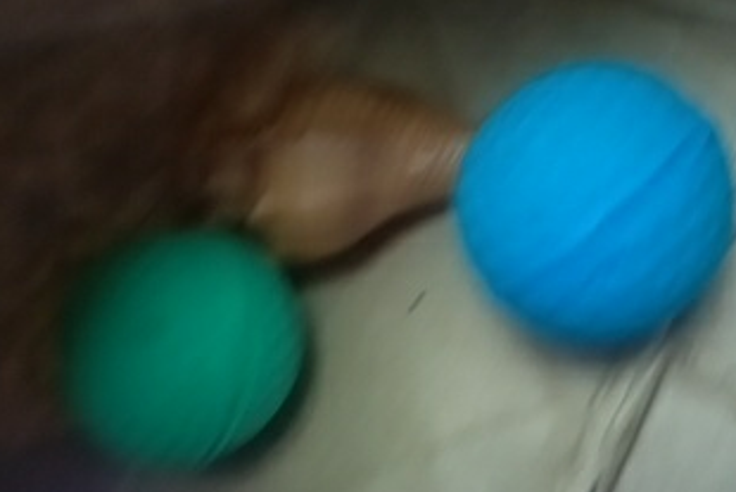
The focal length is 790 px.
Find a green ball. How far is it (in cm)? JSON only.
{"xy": [186, 345], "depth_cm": 12.4}
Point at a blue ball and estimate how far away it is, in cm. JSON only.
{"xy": [594, 205], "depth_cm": 10.3}
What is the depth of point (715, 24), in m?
0.139
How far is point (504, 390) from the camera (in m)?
0.136
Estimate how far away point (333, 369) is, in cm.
14.7
